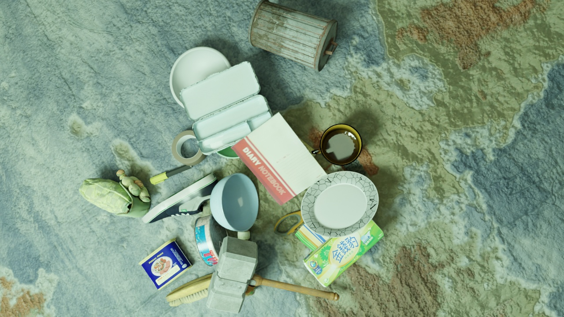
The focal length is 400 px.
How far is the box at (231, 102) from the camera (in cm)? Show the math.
Edges: (192, 129), (265, 98)
Physical size ≈ 20.2 cm
Apparent size = √((265 - 192)² + (129 - 98)²) = 79 px
Distance from the camera = focal length × physical size / apparent size = 400 × 20.2 / 79 = 102.3 cm
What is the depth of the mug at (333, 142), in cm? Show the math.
Edges: (321, 134), (360, 154)
Physical size ≈ 10.8 cm
Apparent size = √((360 - 321)² + (154 - 134)²) = 44 px
Distance from the camera = focal length × physical size / apparent size = 400 × 10.8 / 44 = 98.2 cm
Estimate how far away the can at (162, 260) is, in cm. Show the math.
Edges: (148, 276), (183, 251)
Physical size ≈ 11.6 cm
Apparent size = √((183 - 148)² + (276 - 251)²) = 43 px
Distance from the camera = focal length × physical size / apparent size = 400 × 11.6 / 43 = 107.9 cm
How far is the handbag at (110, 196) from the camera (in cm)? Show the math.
Edges: (84, 180), (147, 212)
Physical size ≈ 19.5 cm
Apparent size = √((147 - 84)² + (212 - 180)²) = 71 px
Distance from the camera = focal length × physical size / apparent size = 400 × 19.5 / 71 = 109.9 cm
